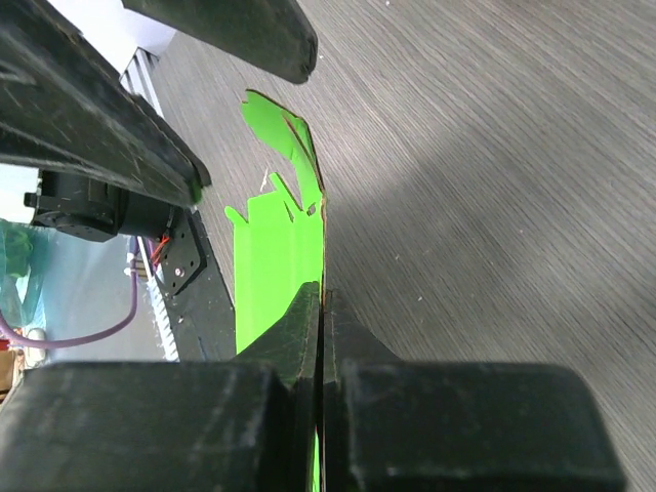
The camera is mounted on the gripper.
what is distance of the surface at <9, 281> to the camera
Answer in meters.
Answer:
approximately 0.803 meters
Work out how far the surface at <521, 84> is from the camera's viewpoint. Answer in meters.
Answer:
approximately 0.249 meters
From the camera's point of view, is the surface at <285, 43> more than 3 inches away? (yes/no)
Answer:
yes
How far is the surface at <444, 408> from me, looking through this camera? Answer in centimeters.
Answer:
approximately 3.2 centimeters
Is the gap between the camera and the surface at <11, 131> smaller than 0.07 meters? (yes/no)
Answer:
no
